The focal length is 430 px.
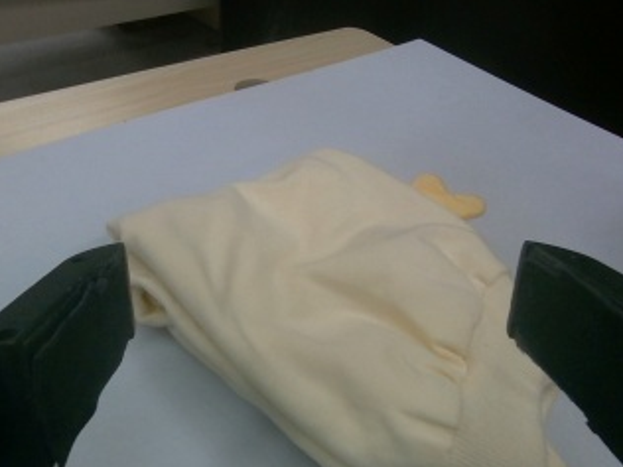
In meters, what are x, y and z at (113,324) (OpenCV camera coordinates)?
(-0.039, 0.018, 0.080)

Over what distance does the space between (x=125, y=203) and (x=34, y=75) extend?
4.687ft

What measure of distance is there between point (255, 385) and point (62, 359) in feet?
0.342

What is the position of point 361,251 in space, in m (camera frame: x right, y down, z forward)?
(0.023, 0.008, 0.200)

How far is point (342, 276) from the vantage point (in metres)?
0.194

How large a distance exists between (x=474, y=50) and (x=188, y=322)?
99.0cm

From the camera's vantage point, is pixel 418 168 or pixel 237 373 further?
pixel 418 168

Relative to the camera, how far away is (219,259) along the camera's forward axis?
0.189 meters

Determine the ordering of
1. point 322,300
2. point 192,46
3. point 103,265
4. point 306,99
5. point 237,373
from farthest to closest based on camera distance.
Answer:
point 192,46 → point 306,99 → point 322,300 → point 237,373 → point 103,265

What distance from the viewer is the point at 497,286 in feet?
0.629

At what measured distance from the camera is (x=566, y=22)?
795 millimetres

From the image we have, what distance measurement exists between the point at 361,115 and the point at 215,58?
0.182 metres

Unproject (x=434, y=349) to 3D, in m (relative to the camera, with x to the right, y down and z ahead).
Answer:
(0.046, 0.044, 0.165)

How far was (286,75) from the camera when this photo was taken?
17.98 inches

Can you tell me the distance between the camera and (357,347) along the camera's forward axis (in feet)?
0.532

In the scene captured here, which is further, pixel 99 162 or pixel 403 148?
pixel 403 148

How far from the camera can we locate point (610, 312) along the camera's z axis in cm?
7.4

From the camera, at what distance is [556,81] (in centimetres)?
84.2

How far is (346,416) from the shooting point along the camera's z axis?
0.150 meters

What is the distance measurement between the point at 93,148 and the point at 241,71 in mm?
208

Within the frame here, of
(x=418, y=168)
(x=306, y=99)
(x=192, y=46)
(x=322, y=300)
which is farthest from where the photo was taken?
(x=192, y=46)

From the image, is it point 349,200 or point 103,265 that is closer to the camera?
point 103,265
